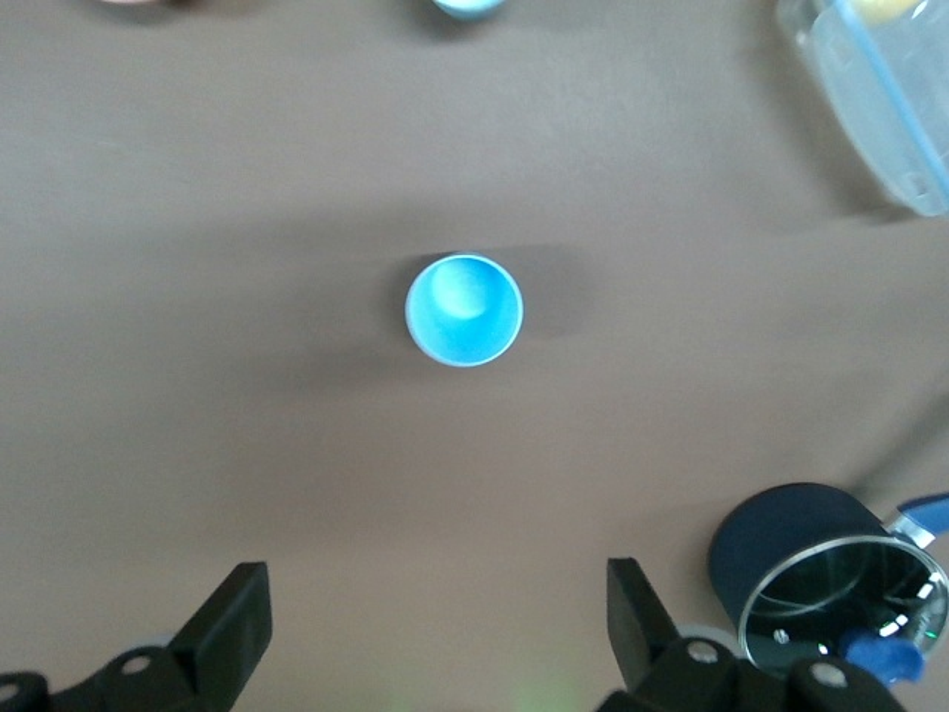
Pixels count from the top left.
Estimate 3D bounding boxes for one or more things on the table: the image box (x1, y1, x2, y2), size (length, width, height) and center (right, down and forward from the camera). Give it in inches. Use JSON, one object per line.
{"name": "blue cup", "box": [405, 254, 523, 368], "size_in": [3.3, 3.0, 1.9], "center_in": [-0.3, -1.5, 17.4]}

